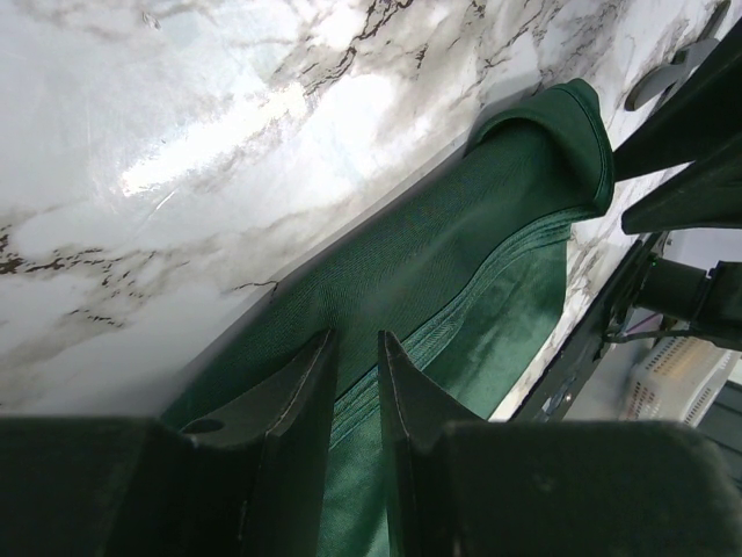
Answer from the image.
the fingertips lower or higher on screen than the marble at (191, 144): lower
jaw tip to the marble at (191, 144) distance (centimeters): 7.8
